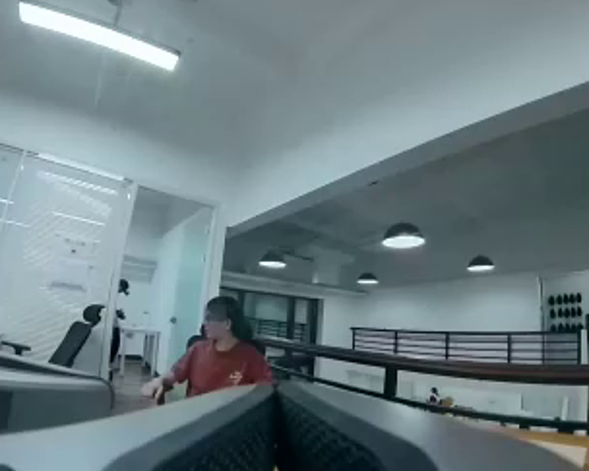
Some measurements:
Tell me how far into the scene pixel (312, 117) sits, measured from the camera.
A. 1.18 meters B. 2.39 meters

B.

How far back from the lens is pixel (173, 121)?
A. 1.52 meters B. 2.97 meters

B.

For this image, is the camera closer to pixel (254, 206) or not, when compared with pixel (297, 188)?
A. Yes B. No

B.

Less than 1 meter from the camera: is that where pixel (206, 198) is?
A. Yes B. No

B.

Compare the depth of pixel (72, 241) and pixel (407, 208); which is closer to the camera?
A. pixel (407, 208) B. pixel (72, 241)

B.

